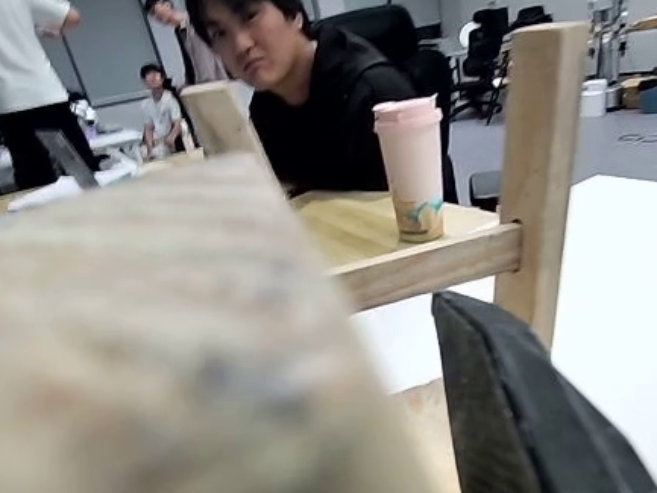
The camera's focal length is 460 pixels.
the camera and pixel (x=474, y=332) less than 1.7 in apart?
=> No.
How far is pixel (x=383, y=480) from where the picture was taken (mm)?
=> Roughly 70 mm.
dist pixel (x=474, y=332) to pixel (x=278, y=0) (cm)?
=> Roughly 85.1 cm.
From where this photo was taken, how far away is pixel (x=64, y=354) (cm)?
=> Roughly 7.3 cm.
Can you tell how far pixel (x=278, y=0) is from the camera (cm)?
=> Roughly 79.4 cm.
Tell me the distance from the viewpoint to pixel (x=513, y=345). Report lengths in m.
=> Roughly 0.065 m.
